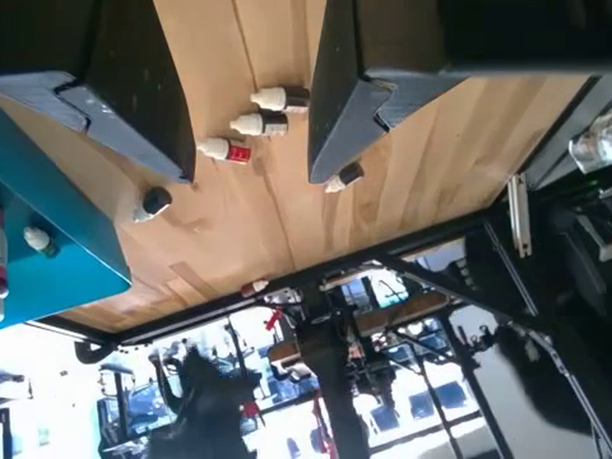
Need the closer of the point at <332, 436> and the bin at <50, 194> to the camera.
the bin at <50, 194>

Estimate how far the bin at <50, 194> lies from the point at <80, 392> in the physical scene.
approx. 196.2 inches

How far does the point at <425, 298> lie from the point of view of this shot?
approx. 72.1 inches

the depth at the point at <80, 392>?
approx. 171.0 inches

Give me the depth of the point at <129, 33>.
approx. 2.8 inches

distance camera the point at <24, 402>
approx. 147.3 inches

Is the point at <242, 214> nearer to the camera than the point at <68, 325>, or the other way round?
the point at <242, 214>

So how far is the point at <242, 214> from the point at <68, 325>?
approx. 13.8 inches

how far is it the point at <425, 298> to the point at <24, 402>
approx. 155.1 inches

